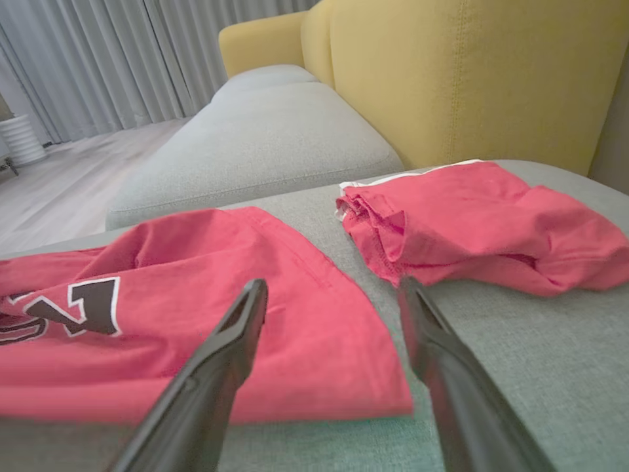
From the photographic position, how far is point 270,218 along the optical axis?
0.290 meters

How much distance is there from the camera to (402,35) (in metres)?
0.616

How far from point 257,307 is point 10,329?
238 millimetres

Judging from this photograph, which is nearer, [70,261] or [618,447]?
[618,447]

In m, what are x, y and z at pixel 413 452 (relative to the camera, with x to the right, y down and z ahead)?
(0.043, 0.096, 0.133)

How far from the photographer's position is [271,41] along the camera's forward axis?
2.485 meters

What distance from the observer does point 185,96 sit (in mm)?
3368

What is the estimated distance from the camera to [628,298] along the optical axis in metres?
0.181

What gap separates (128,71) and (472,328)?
389.5 centimetres

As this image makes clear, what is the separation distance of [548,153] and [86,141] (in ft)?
12.464

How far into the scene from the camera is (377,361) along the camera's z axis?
0.154 m

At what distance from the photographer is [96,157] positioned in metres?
2.551

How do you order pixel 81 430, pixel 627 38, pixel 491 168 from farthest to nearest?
pixel 627 38, pixel 491 168, pixel 81 430

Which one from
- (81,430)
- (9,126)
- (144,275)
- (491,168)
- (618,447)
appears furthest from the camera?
(9,126)

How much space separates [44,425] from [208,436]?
0.564 ft

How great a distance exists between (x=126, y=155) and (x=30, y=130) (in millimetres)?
1098

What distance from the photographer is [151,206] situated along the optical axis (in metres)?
0.568

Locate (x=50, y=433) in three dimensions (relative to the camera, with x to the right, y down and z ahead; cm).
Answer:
(-13.9, 10.4, 16.2)

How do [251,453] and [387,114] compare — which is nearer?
[251,453]

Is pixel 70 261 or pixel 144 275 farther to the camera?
pixel 70 261

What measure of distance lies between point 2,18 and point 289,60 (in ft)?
8.589

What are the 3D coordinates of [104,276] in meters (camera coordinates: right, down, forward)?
(-0.134, 0.026, 0.209)

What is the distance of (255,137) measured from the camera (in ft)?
2.252
